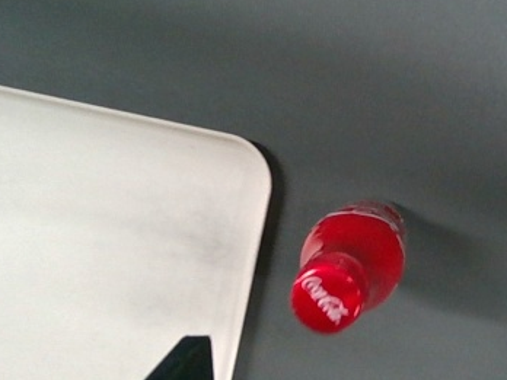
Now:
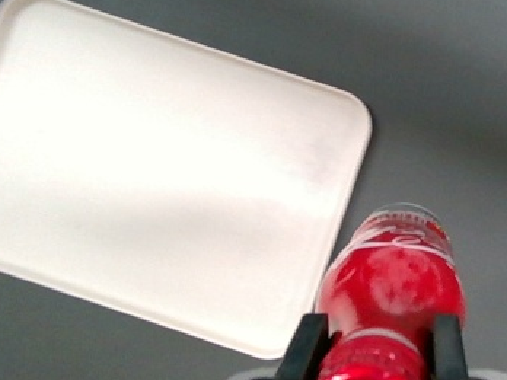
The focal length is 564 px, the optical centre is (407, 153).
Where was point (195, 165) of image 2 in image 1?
[39, 257]
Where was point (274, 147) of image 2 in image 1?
[144, 222]
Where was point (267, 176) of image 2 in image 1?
[138, 263]
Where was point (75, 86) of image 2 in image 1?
out of view
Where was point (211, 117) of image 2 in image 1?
[53, 188]
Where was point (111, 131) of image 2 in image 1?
out of view
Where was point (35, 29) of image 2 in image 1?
out of view
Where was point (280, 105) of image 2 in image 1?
[145, 162]
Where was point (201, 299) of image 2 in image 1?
out of view
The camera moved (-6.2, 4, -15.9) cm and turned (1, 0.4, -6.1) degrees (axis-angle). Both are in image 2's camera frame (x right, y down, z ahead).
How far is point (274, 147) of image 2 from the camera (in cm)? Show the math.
In image 1: (144, 222)
Lens distortion: small
With the camera's turn undone = (144, 222) rotated by (-1, -0.4, 6.1) degrees = (132, 204)
Shift in x = 132 - 274 = -142 px
Pixels from centre = 132 - 407 = -275 px
Depth = (focal length * move right - pixels from centre * move ahead) / shift = (564 * (-6.2) - (-275) * (-15.9)) / (-142) = (-3496.8 - 4372.5) / (-142) = -7869.3 / (-142) = 55.4 cm
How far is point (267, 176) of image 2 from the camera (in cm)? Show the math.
In image 1: (138, 263)
Lens distortion: small
With the camera's turn undone = (138, 263) rotated by (-1, -0.4, 6.1) degrees = (122, 244)
Shift in x = 122 - 267 = -145 px
Pixels from centre = 122 - 407 = -285 px
Depth = (focal length * move right - pixels from centre * move ahead) / shift = (564 * (-6.2) - (-285) * (-15.9)) / (-145) = (-3496.8 - 4531.5) / (-145) = -8028.3 / (-145) = 55.4 cm
